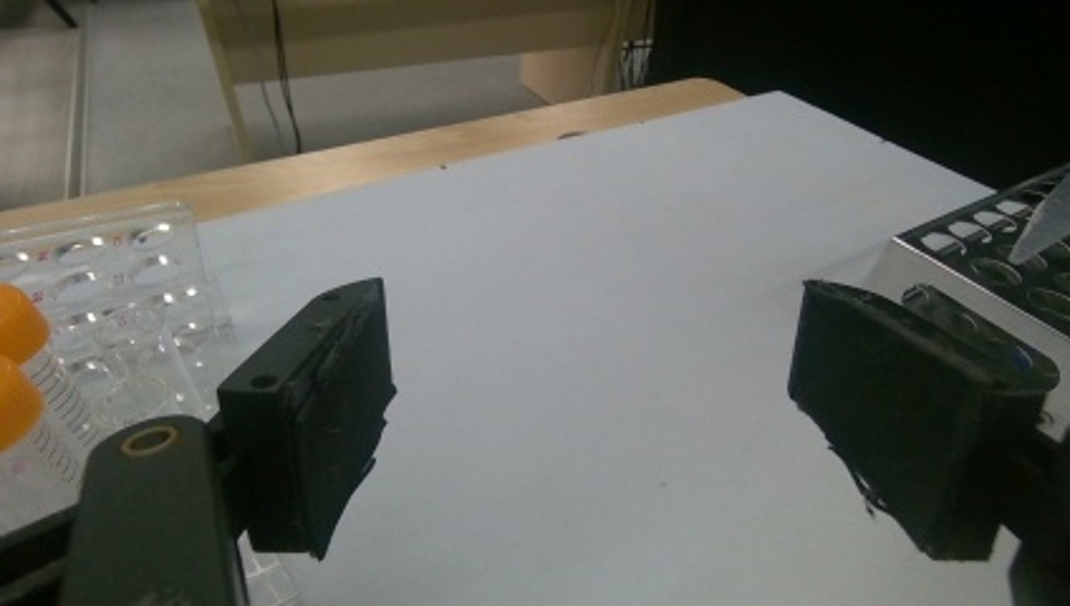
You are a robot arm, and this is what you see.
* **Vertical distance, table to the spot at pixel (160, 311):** 7 centimeters.
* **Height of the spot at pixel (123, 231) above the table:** 7 centimeters.
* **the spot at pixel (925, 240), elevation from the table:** 7 centimeters.
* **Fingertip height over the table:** 13 centimeters.
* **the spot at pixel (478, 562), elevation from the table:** 0 centimeters.
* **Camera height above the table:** 21 centimeters.
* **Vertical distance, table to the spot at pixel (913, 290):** 6 centimeters.
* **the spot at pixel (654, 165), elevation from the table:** 0 centimeters.
